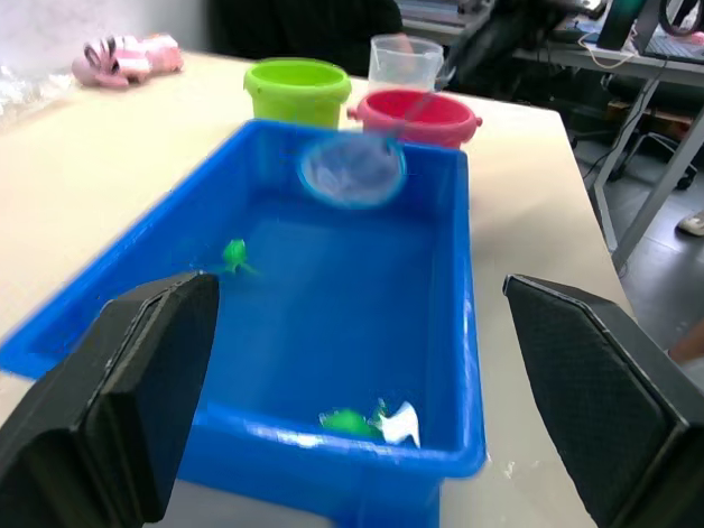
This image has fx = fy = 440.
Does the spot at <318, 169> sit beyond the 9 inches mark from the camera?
Yes.
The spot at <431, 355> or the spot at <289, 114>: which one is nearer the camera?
The spot at <431, 355>.
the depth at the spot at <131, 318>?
Around 2.7 inches.
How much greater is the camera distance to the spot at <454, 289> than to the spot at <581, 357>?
Around 5.9 inches.
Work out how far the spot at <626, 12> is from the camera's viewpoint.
Around 42.0 inches.
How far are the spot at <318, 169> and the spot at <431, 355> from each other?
Around 5.7 inches.
